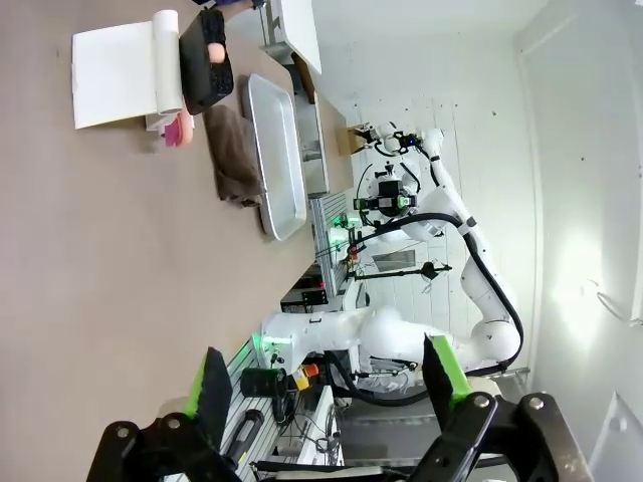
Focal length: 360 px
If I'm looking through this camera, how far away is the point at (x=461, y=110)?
3322 millimeters
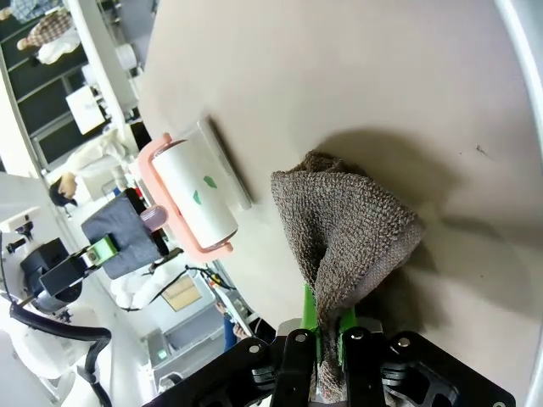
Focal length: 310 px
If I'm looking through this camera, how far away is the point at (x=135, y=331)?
5204 millimeters
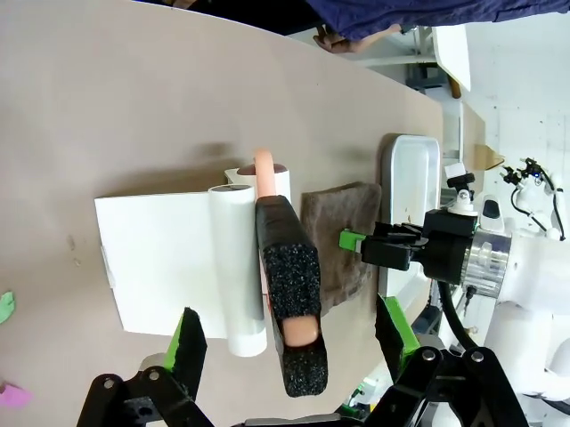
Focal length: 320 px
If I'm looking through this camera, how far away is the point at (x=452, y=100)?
3009 millimeters
